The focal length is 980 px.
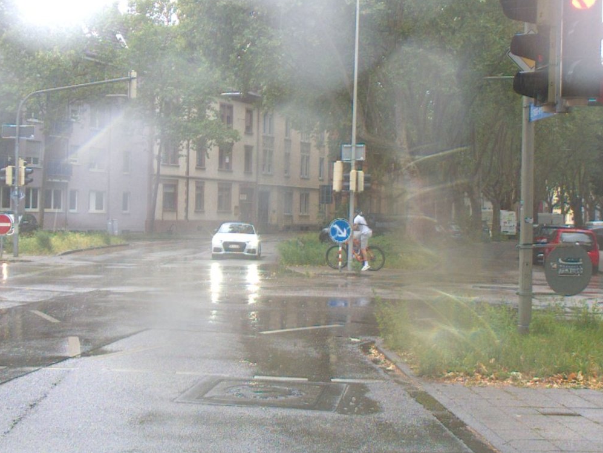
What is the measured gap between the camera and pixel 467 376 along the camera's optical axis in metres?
9.36

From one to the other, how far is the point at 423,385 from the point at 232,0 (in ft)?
86.0

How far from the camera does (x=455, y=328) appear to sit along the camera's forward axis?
1093 centimetres

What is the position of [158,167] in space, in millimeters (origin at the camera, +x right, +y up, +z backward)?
(-10809, 4230, -73016)

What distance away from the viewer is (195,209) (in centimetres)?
7796

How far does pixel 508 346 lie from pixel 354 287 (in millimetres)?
17710

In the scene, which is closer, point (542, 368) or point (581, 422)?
point (581, 422)

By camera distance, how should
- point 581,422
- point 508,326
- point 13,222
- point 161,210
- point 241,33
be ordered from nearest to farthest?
point 581,422 → point 508,326 → point 13,222 → point 241,33 → point 161,210

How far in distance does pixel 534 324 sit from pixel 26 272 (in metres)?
21.1

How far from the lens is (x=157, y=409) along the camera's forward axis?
24.3 feet

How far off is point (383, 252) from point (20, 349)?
1148 cm

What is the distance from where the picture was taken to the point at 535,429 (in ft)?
23.6

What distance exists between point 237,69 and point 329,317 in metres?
18.1

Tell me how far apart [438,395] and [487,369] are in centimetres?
109

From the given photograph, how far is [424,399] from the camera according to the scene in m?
9.46

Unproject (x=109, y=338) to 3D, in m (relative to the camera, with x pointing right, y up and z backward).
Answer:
(-2.21, -1.22, -11.10)

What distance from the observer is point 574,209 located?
24.1 feet

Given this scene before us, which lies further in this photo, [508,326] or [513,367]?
[508,326]

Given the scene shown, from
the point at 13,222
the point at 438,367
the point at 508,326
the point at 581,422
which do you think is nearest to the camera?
the point at 581,422

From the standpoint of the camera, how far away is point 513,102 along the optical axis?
7.44 metres

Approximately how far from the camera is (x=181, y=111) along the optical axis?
63.5 meters

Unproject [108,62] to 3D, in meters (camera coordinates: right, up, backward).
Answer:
(-11.18, 9.08, -55.79)

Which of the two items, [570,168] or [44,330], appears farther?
[44,330]
